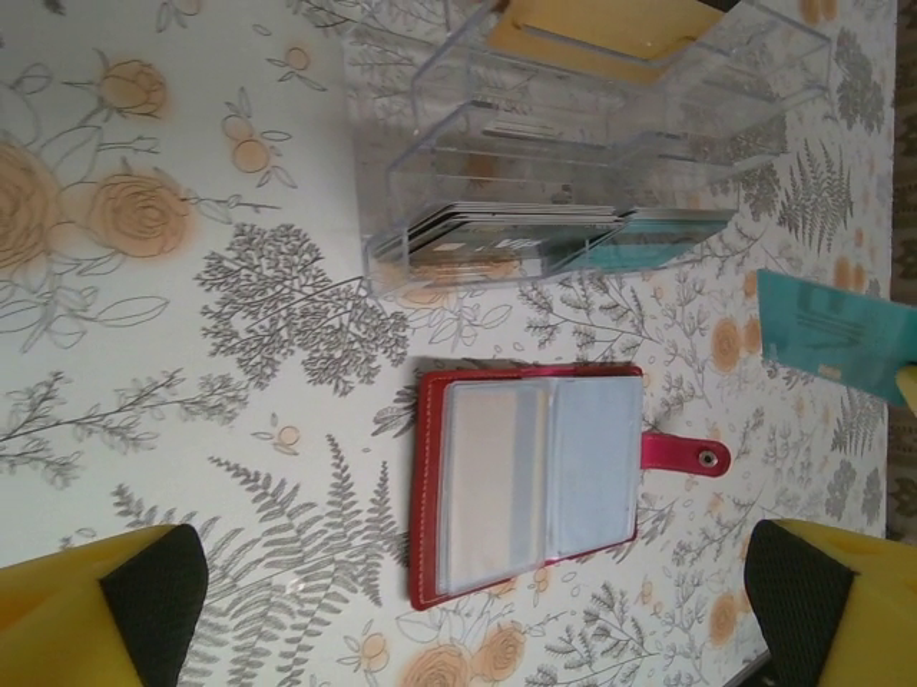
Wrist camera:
> Compute the distance from the fingertips to the teal card located at (831, 339). Give it in m. Format: JSON
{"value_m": 0.166}
